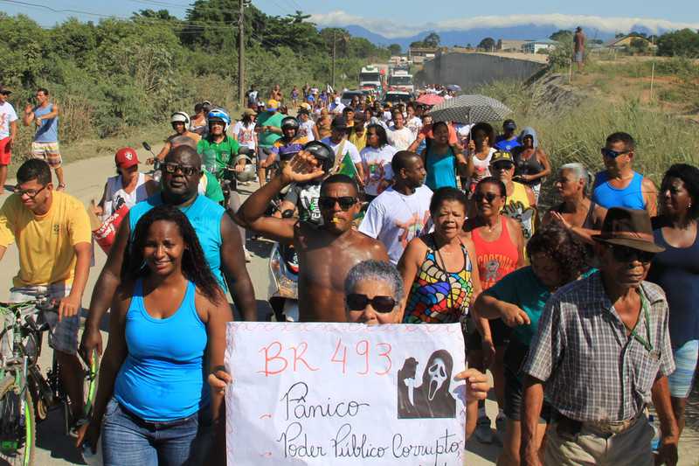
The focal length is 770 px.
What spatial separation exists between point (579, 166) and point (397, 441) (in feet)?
12.0

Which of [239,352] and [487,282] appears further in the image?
[487,282]

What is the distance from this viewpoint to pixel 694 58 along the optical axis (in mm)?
34000

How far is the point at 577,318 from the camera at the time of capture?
327 centimetres

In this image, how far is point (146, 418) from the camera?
3.40 metres

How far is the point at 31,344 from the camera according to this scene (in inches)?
195

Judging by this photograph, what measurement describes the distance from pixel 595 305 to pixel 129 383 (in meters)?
2.06

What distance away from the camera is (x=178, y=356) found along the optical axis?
3.41m

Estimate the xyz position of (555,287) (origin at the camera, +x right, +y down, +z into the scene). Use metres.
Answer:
(1.13, 0.30, 4.25)

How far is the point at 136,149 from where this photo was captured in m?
24.5

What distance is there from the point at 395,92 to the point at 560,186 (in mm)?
32986

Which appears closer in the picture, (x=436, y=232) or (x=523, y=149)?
(x=436, y=232)

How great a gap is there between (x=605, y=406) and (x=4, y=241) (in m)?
3.79

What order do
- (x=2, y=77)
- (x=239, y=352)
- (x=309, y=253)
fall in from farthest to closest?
(x=2, y=77) → (x=309, y=253) → (x=239, y=352)

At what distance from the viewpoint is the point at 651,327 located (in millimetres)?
3320

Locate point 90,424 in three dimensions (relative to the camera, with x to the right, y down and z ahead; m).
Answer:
(-1.21, 0.89, 3.59)

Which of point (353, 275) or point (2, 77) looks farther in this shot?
point (2, 77)

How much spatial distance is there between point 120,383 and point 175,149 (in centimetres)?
173

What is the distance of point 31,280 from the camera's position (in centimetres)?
510

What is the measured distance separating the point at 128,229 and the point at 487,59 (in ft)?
182

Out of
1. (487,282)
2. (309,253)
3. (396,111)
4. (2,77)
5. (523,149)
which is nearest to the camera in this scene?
(309,253)

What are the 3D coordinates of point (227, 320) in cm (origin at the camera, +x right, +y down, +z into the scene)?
(-56, 40, 352)

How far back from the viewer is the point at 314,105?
35750mm
